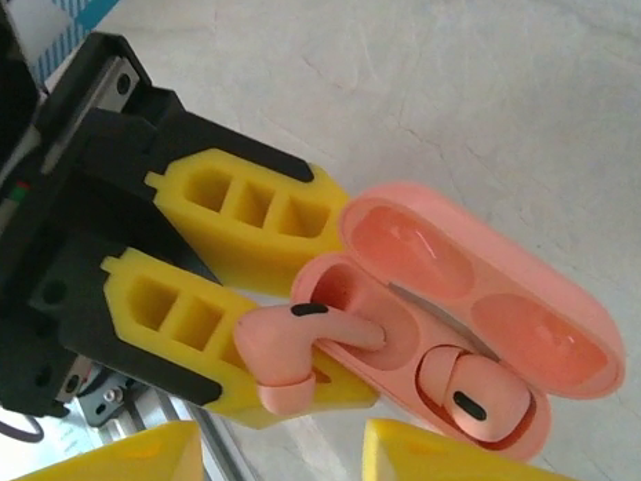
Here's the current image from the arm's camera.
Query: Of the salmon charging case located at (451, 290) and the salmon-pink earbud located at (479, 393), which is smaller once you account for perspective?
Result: The salmon-pink earbud.
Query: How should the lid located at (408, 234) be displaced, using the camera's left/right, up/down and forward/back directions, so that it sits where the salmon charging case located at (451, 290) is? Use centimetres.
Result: 0.8 cm right, then 1.1 cm down, then 0.2 cm back.
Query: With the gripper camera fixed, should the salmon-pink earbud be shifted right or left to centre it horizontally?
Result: Left.
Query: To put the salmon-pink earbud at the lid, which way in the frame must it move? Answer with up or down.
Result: Up.
